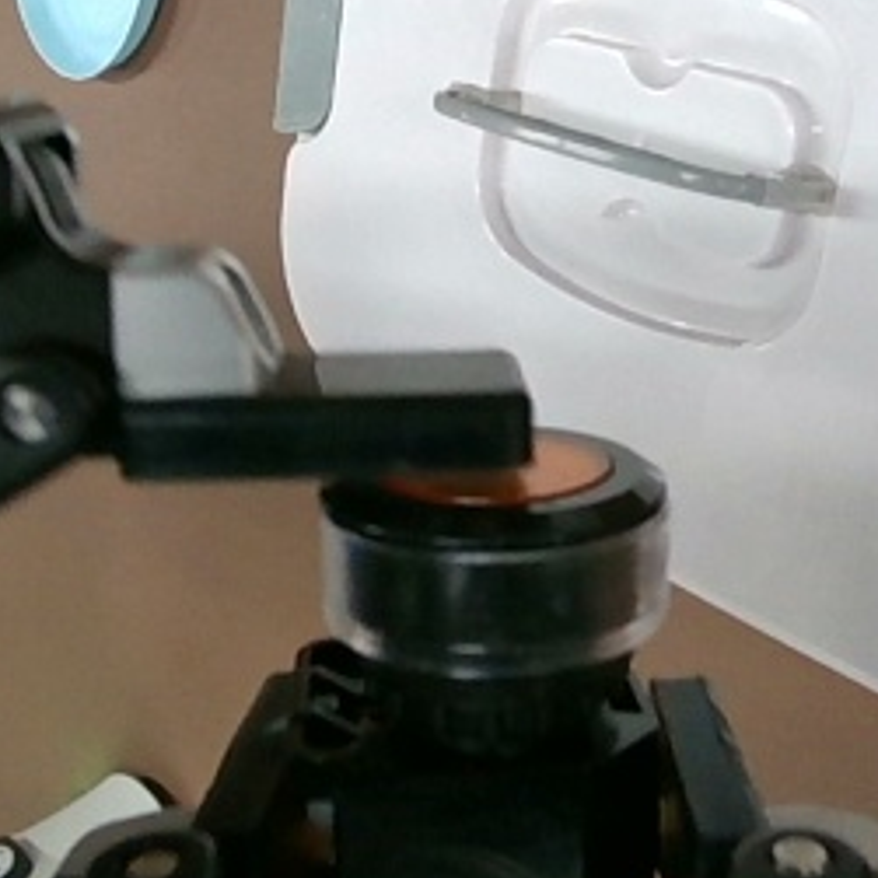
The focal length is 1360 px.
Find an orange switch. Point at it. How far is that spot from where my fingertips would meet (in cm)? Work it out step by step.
Where the fingertips would meet: pixel (492, 743), depth ≈ 16.4 cm
Orange switch: pixel (494, 578), depth ≈ 12.3 cm
Forward = object depth − fingertip depth = 12.3 − 16.4 = -4.1 cm
Right of the fingertips ≈ 0.3 cm
Down from the fingertips ≈ -3.0 cm
Straight-line distance = √(forward² + right² + down²) = √((-4.1)² + 0.3² + (-3.0)²) = 5.1 cm
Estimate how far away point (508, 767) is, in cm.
12.2
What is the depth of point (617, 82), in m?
0.386
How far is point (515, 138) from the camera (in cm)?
37.8
